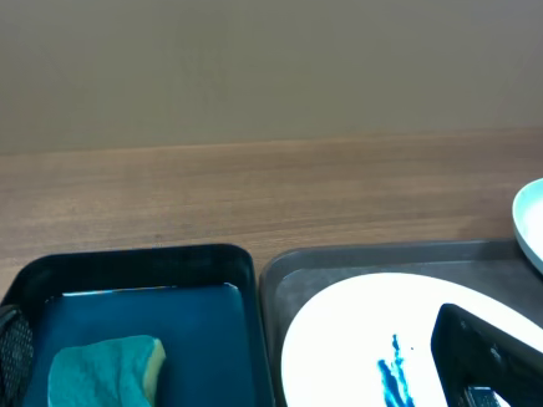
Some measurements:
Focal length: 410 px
To move the sponge farther from the middle of the picture, which way would it have to go, left or right?
[1] right [2] left
2

If I draw an arrow from the gripper to the sponge, does it point right or left?
[1] right [2] left
2

I want a half-size crop that includes the part of the white plate near [376, 309]. Which half do I discard, left or right?
[1] right [2] left
2

Would you be wrong to say the dark grey tray near [485, 264] is in neither the centre nor the left of the picture?
[1] yes [2] no
2

